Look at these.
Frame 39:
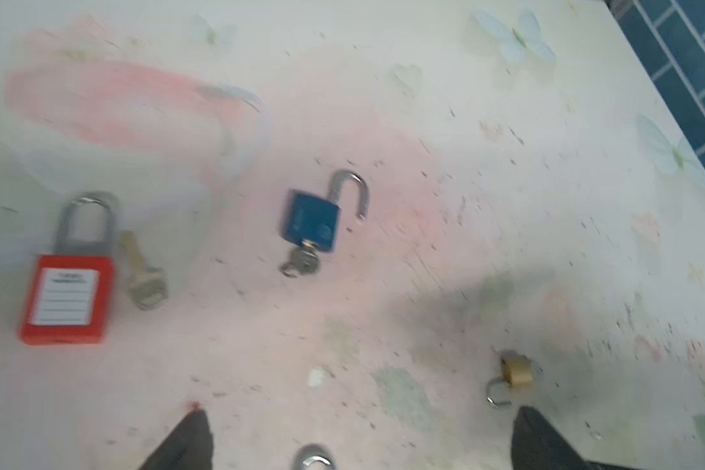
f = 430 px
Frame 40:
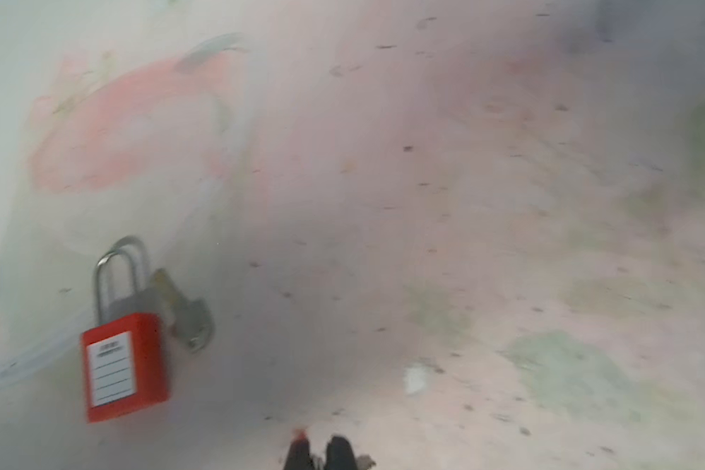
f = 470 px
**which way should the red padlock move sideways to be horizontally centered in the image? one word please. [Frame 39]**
right

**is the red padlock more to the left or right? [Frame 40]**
left

